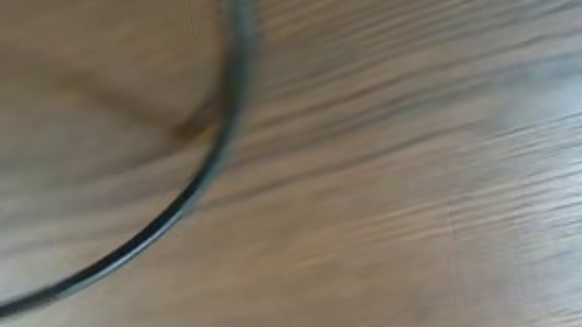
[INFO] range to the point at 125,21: 17 centimeters
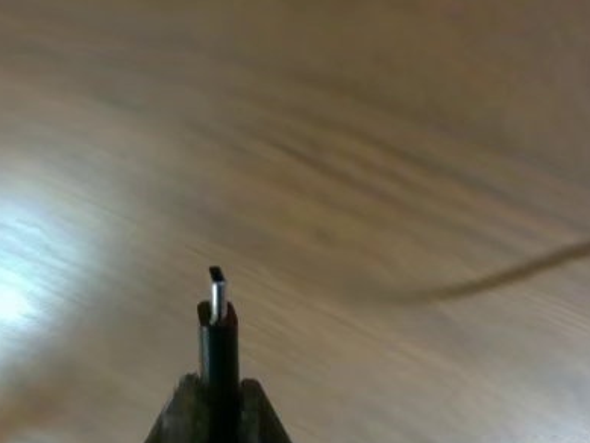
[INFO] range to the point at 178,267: 28 centimeters
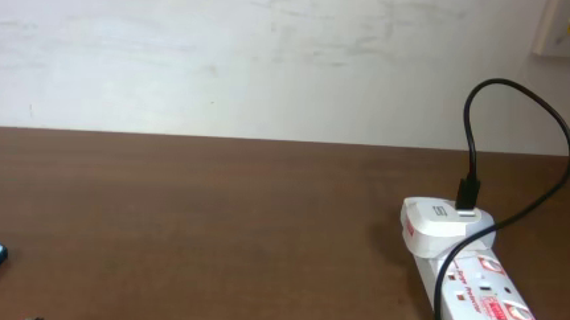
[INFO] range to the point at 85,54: 58 centimeters
